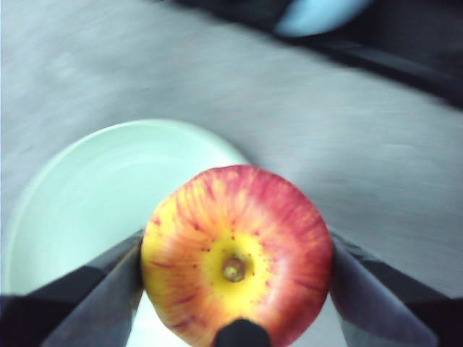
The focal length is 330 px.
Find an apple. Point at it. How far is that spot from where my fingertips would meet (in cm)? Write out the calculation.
Where the fingertips would meet: at (236, 235), depth ≈ 13.4 cm
Apple: at (236, 246), depth ≈ 10.7 cm
Forward = object depth - fingertip depth = 10.7 - 13.4 = -2.7 cm
Right of the fingertips ≈ 0.0 cm
Down from the fingertips ≈ -0.2 cm
Total distance = sqrt(forward^2 + right^2 + down^2) = sqrt((-2.7)^2 + 0.0^2 + (-0.2)^2) = 2.7 cm
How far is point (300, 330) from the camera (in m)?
0.106
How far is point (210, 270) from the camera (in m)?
0.106
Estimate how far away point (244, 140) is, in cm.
28.0
